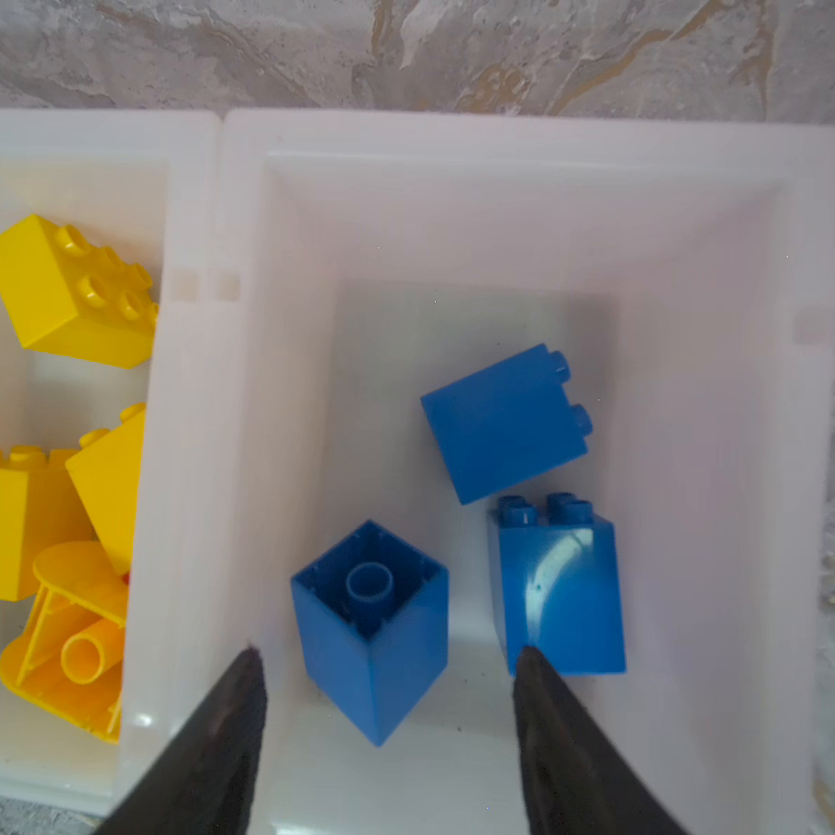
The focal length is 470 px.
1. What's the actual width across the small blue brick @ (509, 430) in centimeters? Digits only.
3.8
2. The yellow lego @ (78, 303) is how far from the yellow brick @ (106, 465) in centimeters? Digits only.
4.6
